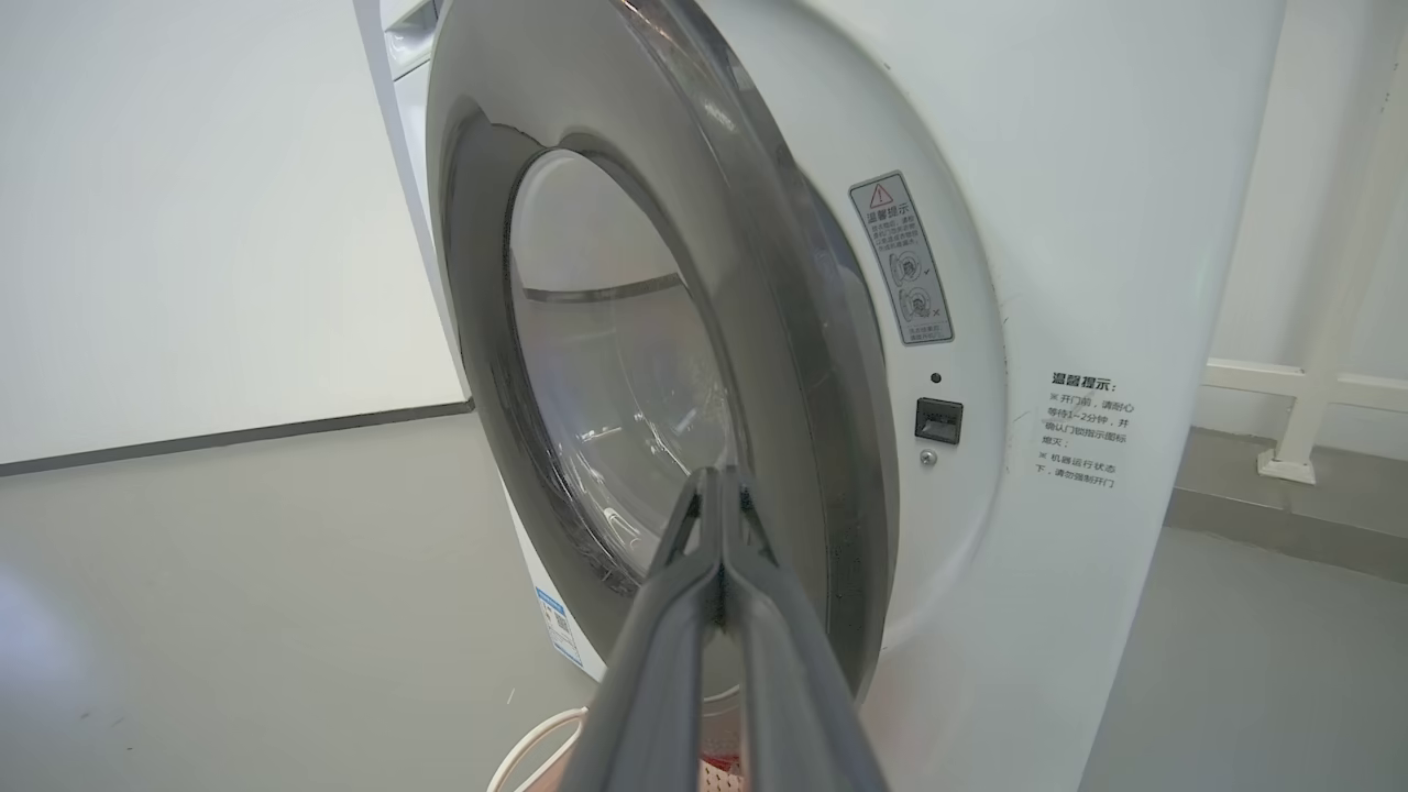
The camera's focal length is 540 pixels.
the printed notice near 1082,416 camera range: 0.223 meters
the white railing camera range: 0.849 meters
the warning sticker near 882,201 camera range: 0.264 meters
the washing machine camera range: 0.267 meters
the printed notice near 1082,416 to the washing machine near 848,161 dist: 0.162 meters
